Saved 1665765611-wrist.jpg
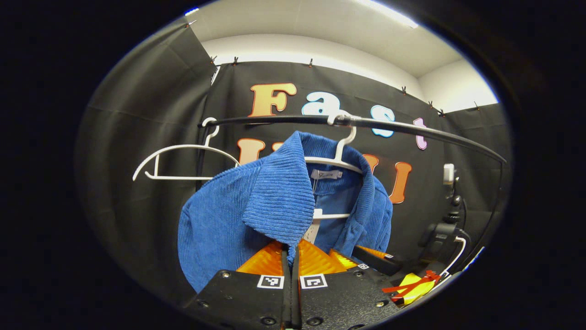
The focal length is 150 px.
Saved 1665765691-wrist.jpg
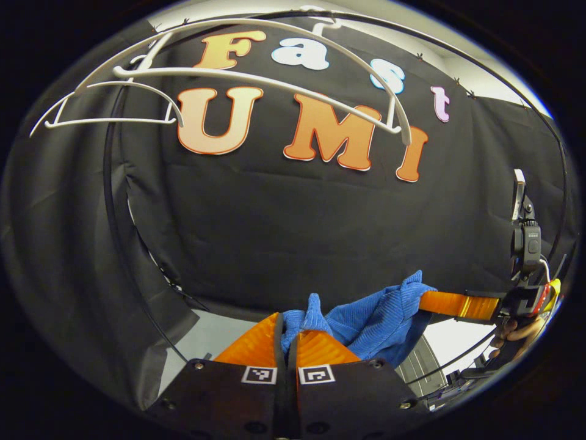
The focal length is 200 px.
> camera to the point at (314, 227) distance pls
84.0 cm.
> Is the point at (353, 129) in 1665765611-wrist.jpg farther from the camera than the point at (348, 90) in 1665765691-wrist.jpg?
Nope.
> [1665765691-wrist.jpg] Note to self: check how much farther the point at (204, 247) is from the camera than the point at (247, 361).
77.5 cm.
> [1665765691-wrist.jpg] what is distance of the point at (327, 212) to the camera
81.3 cm.
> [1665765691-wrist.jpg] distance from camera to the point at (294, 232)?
84.6 cm.
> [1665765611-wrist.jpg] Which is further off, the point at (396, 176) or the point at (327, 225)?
The point at (396, 176).
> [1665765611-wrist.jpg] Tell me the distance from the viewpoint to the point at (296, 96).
75.3 cm.
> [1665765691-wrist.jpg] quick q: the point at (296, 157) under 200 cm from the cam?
Yep.
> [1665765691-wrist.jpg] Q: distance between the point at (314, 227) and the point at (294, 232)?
9.2 cm.
